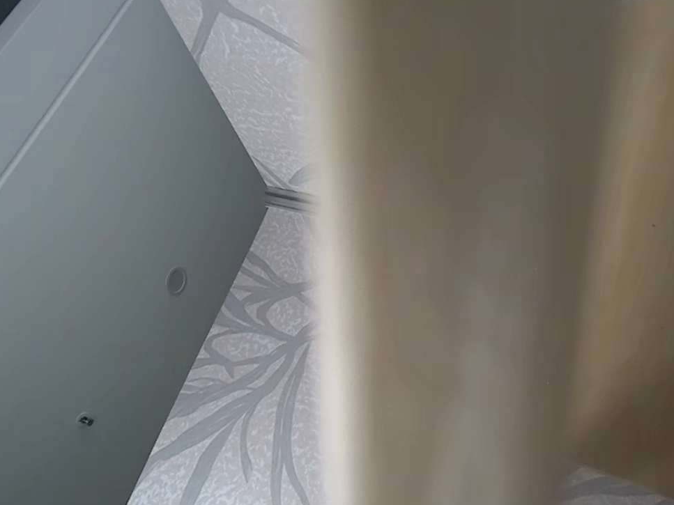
The camera sees the surface at (66, 136) at a depth of 186 centimeters.
The surface at (614, 447) has a depth from the camera of 37 centimeters.
The camera sees the surface at (51, 175) at a depth of 183 centimeters.
Looking through the camera, the surface at (59, 67) is about 183 centimeters away.
Seen from the camera, the surface at (107, 391) lies at a depth of 209 centimeters.
The surface at (12, 280) has a depth from the camera of 175 centimeters.
By my estimate, the surface at (50, 225) is 184 centimeters from the camera.
